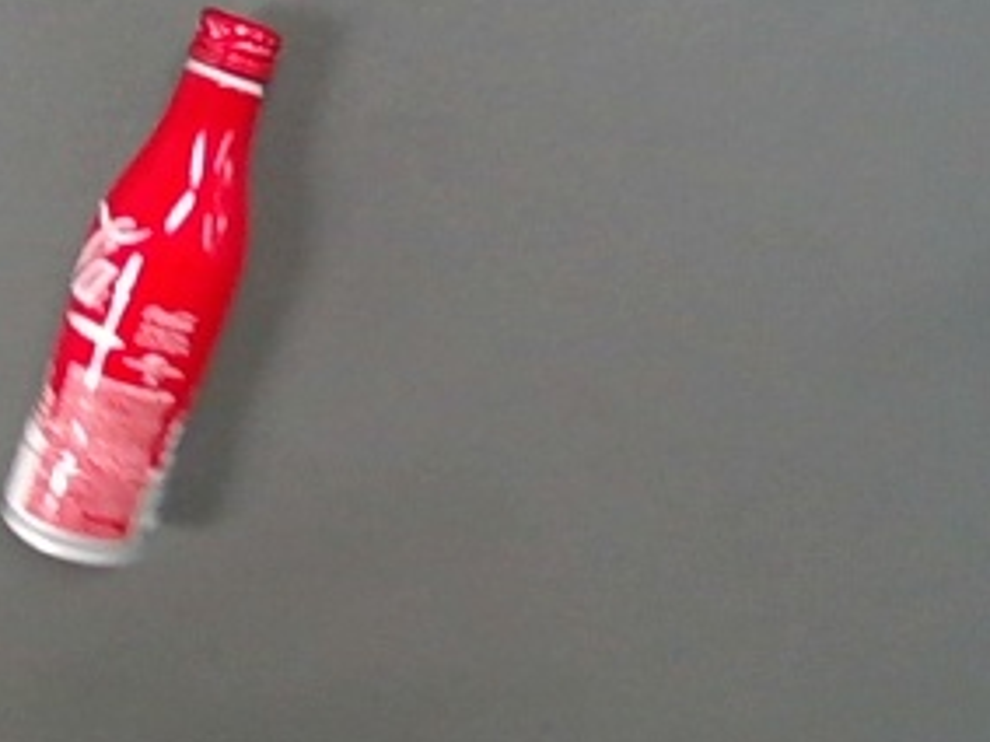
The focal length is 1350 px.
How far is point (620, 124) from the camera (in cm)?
46.5
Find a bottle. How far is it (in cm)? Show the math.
Position in the image: (166, 250)
Opposite edges: (57, 553), (246, 19)
Span in pixels = sqrt((246 - 57)^2 + (553 - 19)^2) = 566 px
Real span: about 18.2 cm
Distance from the camera = focal length * real span / span in pixels = 1350 * 18.2 / 566 = 43.4 cm
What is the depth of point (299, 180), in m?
0.470
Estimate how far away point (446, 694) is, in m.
0.507
